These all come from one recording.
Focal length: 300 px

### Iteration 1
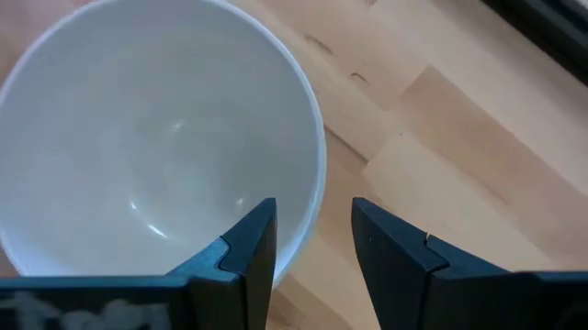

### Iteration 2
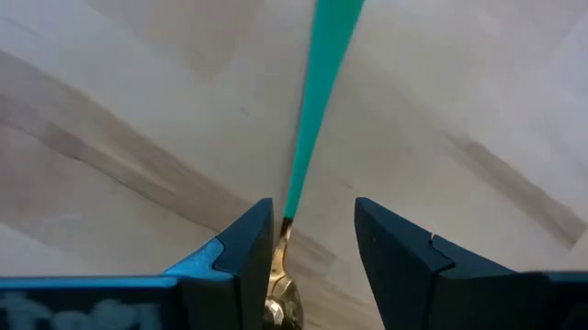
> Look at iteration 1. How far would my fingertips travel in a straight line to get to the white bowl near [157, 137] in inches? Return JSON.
{"estimate_in": 5.2}
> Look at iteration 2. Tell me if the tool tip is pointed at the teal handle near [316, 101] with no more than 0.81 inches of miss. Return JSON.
{"estimate": false}
